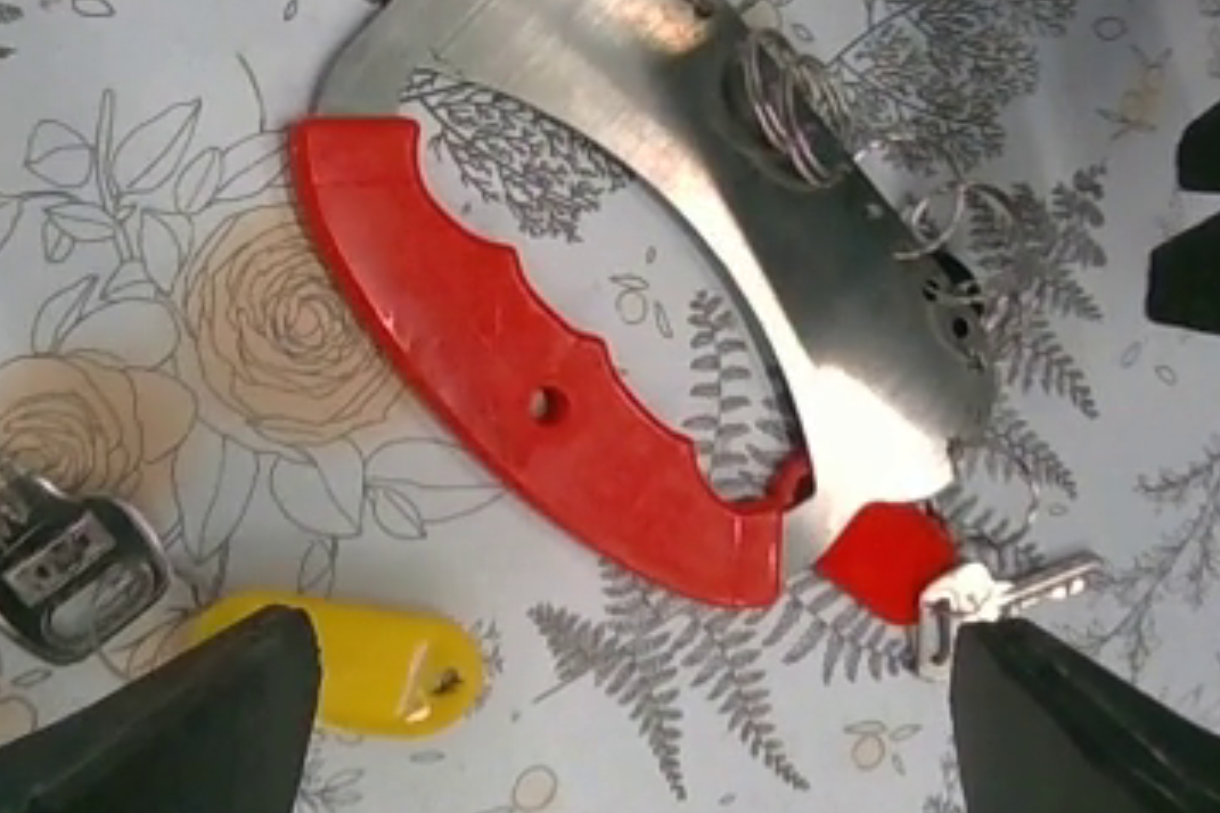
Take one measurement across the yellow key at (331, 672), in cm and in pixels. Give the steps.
Actual size ≈ 2.1 cm
Edge pixels: (323, 728), (341, 603)
Apparent size = sqrt((341 - 323)^2 + (728 - 603)^2) = 126 px
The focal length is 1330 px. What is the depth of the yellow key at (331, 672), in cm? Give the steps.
Distance from the camera = focal length * actual size / apparent size = 1330 * 2.1 / 126 = 22.2 cm
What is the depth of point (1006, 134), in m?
0.271
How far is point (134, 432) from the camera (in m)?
0.200
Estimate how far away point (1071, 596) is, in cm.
29.5
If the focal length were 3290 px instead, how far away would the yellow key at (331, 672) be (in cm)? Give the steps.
Distance from the camera = focal length * actual size / apparent size = 3290 * 2.1 / 126 = 54.8 cm
